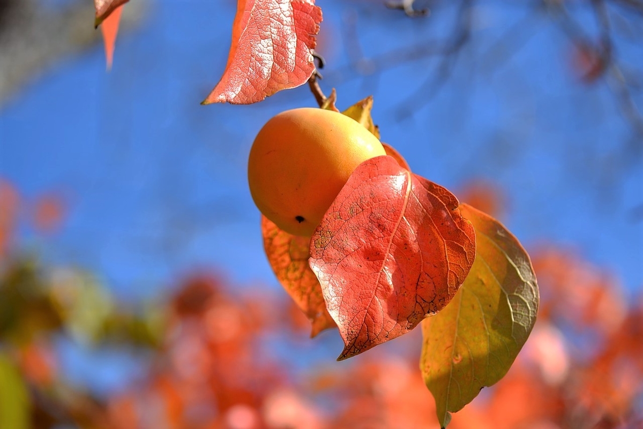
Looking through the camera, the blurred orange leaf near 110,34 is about 40 cm away.
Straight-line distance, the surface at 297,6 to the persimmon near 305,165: 6 cm.
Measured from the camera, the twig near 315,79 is 39 cm away.
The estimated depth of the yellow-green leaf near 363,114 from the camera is 39 cm.
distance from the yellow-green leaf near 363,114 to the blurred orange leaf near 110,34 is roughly 13 cm
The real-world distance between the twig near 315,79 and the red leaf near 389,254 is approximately 10 cm.
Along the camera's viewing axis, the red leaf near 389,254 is 34 cm out.
